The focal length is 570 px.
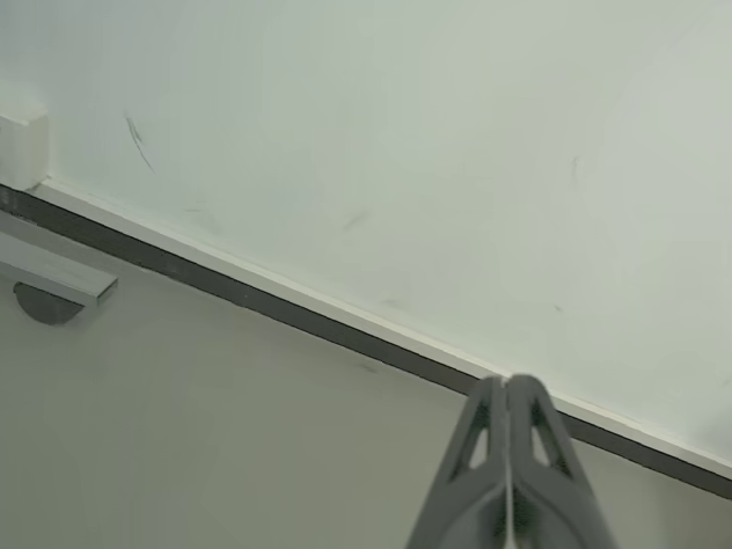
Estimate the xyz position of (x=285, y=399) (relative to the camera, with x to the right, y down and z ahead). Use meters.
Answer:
(-0.092, 0.145, 0.682)

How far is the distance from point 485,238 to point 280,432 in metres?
0.314

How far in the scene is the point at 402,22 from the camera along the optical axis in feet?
1.782

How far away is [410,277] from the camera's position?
69.5 cm

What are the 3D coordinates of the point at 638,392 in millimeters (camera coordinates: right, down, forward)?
(367, 161, 714)

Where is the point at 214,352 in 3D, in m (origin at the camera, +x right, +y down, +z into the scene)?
(-0.172, 0.092, 0.704)

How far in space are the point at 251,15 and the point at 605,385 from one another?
1.954 ft

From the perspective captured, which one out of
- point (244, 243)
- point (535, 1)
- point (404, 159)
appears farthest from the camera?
point (244, 243)

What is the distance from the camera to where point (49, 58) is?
0.648 m

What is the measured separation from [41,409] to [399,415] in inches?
14.29

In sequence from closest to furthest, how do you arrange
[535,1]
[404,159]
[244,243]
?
[535,1]
[404,159]
[244,243]

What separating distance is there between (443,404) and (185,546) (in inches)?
13.39

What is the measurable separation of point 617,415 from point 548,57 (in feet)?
1.624

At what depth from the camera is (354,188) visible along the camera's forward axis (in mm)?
647

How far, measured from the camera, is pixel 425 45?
54.7 cm

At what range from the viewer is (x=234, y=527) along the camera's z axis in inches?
21.68

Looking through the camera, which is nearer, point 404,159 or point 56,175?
point 404,159

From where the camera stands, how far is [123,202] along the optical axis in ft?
2.383

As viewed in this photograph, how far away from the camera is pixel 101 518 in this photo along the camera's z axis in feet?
1.739

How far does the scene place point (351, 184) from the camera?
64.7cm

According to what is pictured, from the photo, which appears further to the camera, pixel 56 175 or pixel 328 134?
pixel 56 175

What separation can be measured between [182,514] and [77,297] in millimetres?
236

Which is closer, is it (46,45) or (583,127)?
(583,127)
